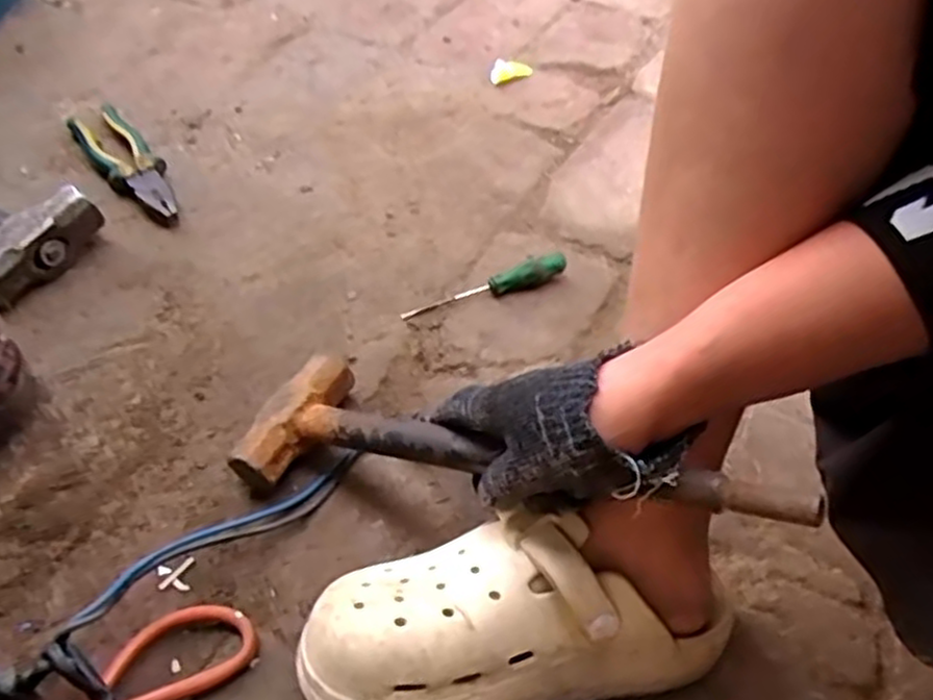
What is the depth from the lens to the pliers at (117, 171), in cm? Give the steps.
Edge pixels: (74, 116), (173, 226)
True span parallel to the image plane ≈ 14.1 cm
Span in the image = √((173 - 74)² + (226 - 116)²) = 148 px
Focal length ≈ 760 px
Depth = focal length · true span / span in the image = 760 · 14.1 / 148 = 72.4 cm
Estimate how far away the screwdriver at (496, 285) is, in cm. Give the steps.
Edge pixels: (403, 320), (560, 252)
True span parallel to the image plane ≈ 14.5 cm
Span in the image = √((560 - 403)² + (320 - 252)²) = 171 px
Depth = focal length · true span / span in the image = 760 · 14.5 / 171 = 64.4 cm
